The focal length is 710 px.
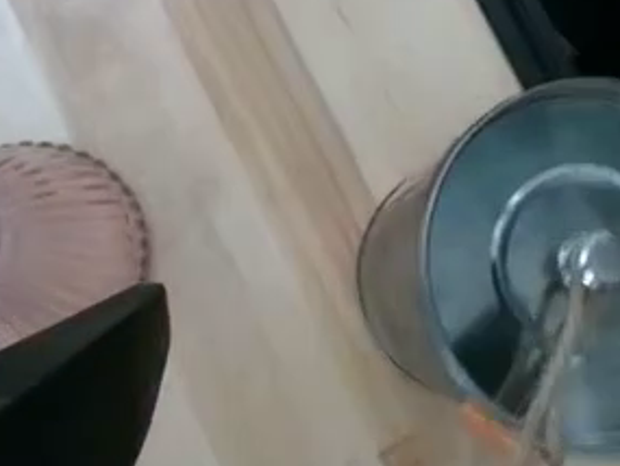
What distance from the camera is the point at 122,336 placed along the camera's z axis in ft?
0.30

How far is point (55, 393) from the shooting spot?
0.253ft

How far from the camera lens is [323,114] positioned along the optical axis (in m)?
0.23

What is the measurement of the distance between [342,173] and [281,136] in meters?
0.02

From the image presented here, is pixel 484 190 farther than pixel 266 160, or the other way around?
pixel 266 160

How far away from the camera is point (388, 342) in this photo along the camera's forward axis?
0.21 metres

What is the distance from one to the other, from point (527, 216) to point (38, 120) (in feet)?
0.51

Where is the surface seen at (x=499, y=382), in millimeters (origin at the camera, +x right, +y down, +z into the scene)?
(35, 27, 130)

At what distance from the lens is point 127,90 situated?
0.22m

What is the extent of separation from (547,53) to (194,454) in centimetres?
17.3

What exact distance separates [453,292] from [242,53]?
126 millimetres

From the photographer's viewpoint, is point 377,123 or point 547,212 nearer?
point 547,212

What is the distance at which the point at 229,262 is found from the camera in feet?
0.72

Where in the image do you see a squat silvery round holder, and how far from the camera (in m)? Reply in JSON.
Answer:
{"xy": [573, 260], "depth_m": 0.135}

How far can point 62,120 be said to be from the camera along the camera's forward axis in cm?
22.2

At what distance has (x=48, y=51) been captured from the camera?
0.22 meters

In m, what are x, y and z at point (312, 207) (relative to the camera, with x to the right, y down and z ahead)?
(0.001, -0.008, 0.224)

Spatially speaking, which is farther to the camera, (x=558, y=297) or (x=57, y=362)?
(x=558, y=297)
